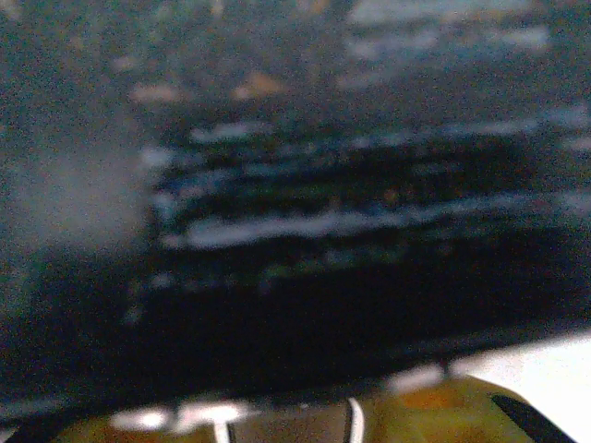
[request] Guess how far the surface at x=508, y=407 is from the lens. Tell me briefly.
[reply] Along the camera's viewing axis, the surface at x=508, y=407 is 2.4 inches out.
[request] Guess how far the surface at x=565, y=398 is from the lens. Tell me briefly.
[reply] Along the camera's viewing axis, the surface at x=565, y=398 is 3.9 inches out.
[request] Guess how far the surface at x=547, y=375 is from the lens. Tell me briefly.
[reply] Along the camera's viewing axis, the surface at x=547, y=375 is 3.9 inches out.
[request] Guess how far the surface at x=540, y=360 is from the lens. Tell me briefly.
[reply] Along the camera's viewing axis, the surface at x=540, y=360 is 4.0 inches out.
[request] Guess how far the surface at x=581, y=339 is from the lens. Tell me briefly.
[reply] Along the camera's viewing axis, the surface at x=581, y=339 is 4.0 inches out.
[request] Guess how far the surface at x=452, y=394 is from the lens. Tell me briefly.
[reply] Along the camera's viewing axis, the surface at x=452, y=394 is 2.6 inches out.
